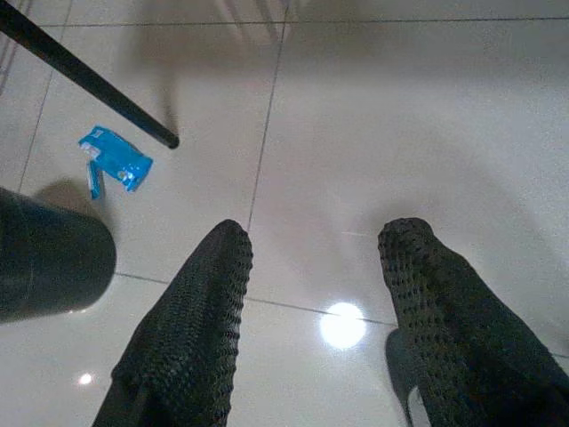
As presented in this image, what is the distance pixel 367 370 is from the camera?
1.859ft

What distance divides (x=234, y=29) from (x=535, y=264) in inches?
27.71

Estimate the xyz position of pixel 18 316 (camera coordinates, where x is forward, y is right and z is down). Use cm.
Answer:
(55.1, -41.6, 15.9)

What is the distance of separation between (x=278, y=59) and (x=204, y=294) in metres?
0.716

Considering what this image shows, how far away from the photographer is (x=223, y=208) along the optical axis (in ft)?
2.218

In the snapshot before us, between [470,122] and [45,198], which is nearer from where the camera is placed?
[470,122]

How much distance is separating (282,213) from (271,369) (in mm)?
268

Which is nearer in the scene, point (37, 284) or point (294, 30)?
point (37, 284)

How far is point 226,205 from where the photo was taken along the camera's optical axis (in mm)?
677

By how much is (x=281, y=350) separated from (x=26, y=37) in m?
0.553

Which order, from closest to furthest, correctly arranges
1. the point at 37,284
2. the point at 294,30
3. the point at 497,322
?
the point at 497,322 → the point at 37,284 → the point at 294,30

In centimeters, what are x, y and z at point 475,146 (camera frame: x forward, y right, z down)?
(59.3, 31.3, -11.2)

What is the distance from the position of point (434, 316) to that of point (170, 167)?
70.9 cm

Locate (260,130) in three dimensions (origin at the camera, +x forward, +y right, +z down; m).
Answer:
(0.689, -0.050, -0.160)

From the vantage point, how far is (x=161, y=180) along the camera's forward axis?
0.718m

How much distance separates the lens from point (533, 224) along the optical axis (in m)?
0.554

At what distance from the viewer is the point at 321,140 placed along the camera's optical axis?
65.8 cm

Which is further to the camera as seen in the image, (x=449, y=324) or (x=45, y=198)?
(x=45, y=198)

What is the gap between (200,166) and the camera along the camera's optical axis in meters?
0.704

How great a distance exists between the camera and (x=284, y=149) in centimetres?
67.2

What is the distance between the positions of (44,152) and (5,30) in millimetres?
496

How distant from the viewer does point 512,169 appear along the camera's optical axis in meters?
0.574

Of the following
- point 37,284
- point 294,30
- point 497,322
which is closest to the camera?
point 497,322
